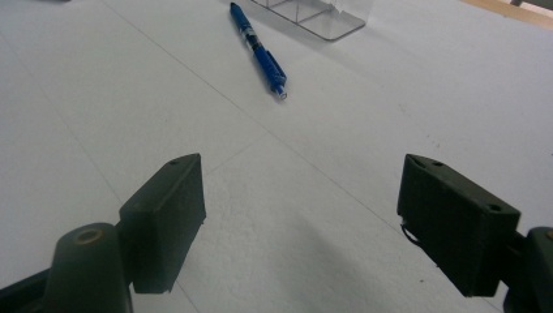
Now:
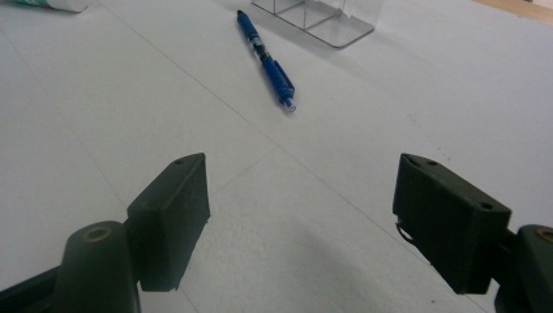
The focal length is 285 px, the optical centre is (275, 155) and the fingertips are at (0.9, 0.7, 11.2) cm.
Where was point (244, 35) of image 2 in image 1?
[237, 26]
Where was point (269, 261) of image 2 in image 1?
[266, 255]
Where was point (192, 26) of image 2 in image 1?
[184, 17]
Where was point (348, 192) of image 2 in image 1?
[339, 177]
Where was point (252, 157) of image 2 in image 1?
[243, 141]
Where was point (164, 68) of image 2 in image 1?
[156, 55]
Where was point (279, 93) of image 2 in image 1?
[271, 81]
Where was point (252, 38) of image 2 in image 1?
[244, 29]
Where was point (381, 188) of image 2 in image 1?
[372, 173]
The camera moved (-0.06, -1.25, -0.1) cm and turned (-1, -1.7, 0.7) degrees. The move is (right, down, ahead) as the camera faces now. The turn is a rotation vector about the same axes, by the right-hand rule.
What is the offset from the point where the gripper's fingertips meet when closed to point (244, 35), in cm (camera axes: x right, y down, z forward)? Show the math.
Match in image 1: (237, 26)
Lens distortion: small
With the camera's turn undone = (237, 26) rotated by (1, 1.7, -0.7) degrees = (244, 21)
Shift in y = 21 − 35 = -14 px
Pixels from centre = 21 − 155 = -134 px
Depth = (focal length × move down − pixels from centre × move ahead) ÷ shift = (285 × (-1.25) − (-134) × (-0.1)) ÷ (-14) = (-356.25 − 13.4) ÷ (-14) = -369.65 ÷ (-14) = 26.4 cm
Right of the camera ≈ -2.9 cm
Down from the camera ≈ -11.3 cm
Offset = (right, down, depth) − fingertips = (-2.9, -11.3, 26.4) − (0.9, 0.7, 11.2) = (-3.8, -12.0, 15.2) cm
Would the fingertips close on that exact spot? no
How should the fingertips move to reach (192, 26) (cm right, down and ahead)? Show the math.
Match in image 1: (184, 17)
Lens distortion: small
With the camera's turn undone = (184, 17) rotated by (1, 1.7, -0.7) degrees = (191, 13)
Shift in y = 13 − 26 = -13 px
Pixels from centre = 13 − 155 = -142 px
Depth = (focal length × move down − pixels from centre × move ahead) ÷ shift = (285 × (-1.25) − (-142) × (-0.1)) ÷ (-13) = (-356.25 − 14.2) ÷ (-13) = -370.45 ÷ (-13) = 28.5 cm
Right of the camera ≈ -8.4 cm
Down from the camera ≈ -13.1 cm
Offset = (right, down, depth) − fingertips = (-8.4, -13.1, 28.5) − (0.9, 0.7, 11.2) = (-9.3, -13.8, 17.3) cm
Would the fingertips close on that exact spot? no
